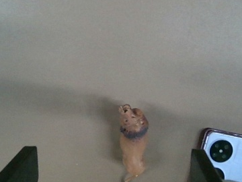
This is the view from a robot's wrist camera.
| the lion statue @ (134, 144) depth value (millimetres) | 292 |
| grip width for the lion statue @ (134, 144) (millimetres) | 30 |
